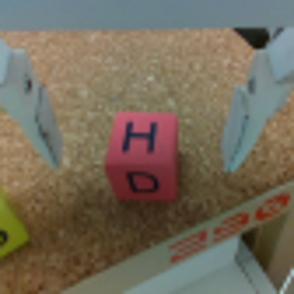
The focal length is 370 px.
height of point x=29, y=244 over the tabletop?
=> 0 centimetres.
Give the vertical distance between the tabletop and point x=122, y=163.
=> 4 centimetres.
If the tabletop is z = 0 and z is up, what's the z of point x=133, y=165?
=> 3 centimetres.
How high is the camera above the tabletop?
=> 18 centimetres.
